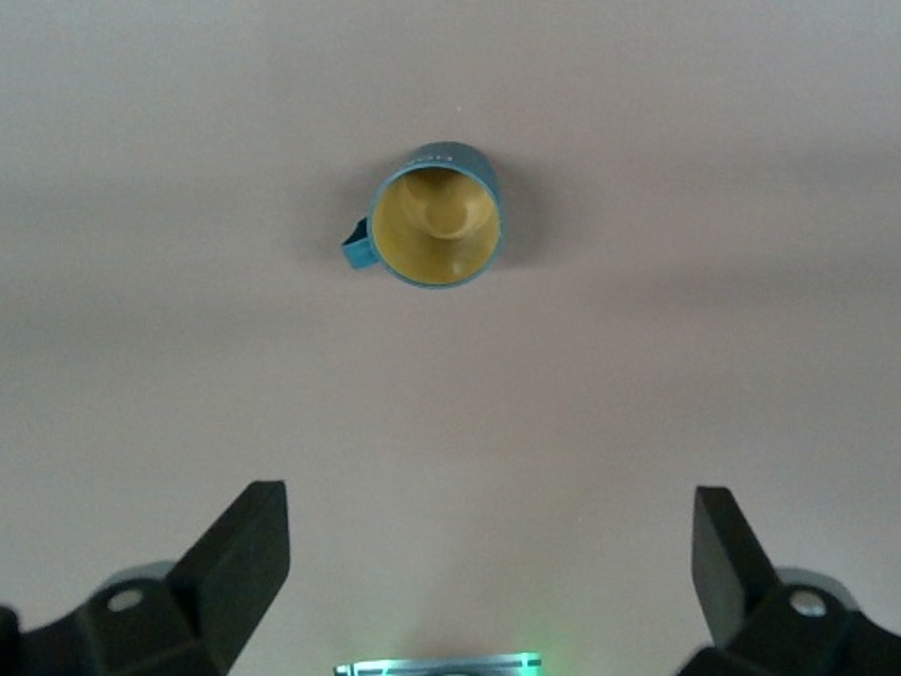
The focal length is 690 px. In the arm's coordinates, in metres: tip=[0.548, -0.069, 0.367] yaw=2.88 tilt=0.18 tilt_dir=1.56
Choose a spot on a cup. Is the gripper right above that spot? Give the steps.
Cup: at (433, 224)
Going straight down, the gripper lands at: (499, 210)
Error right in the picture ≈ -0.051 m
Error up in the picture ≈ -0.026 m
Picture right, in the arm's axes = (cos(yaw), sin(yaw)) = (cos(2.88), sin(2.88)) = (-0.966, 0.259)
Picture up, in the arm's axes = (-sin(yaw), cos(yaw)) = (-0.259, -0.966)
Move = error right × picture right + error up × picture up = -0.051 × (-0.966, 0.259) + (-0.026) × (-0.259, -0.966) = (0.056, 0.012) m
New position = tip + move = (0.548, -0.069) + (0.056, 0.012) = (0.604, -0.057) m
Length of the move = √(0.056² + 0.012²) = 0.057 m
Lined up (within 0.02 m)? 0.057 ≥ 0.02, so no
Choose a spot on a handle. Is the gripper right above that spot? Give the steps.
Handle: at (356, 247)
Going straight down, the gripper lands at: (499, 210)
Error right in the picture ≈ -0.094 m
Error up in the picture ≈ -0.021 m
Picture right, in the arm's axes = (cos(yaw), sin(yaw)) = (cos(2.88), sin(2.88)) = (-0.966, 0.259)
Picture up, in the arm's axes = (-sin(yaw), cos(yaw)) = (-0.259, -0.966)
Move = error right × picture right + error up × picture up = -0.094 × (-0.966, 0.259) + (-0.021) × (-0.259, -0.966) = (0.096, -0.004) m
New position = tip + move = (0.548, -0.069) + (0.096, -0.004) = (0.644, -0.073) m
Length of the move = √(0.096² + (-0.004)²) = 0.096 m
Lined up (within 0.02 m)? 0.096 ≥ 0.02, so no
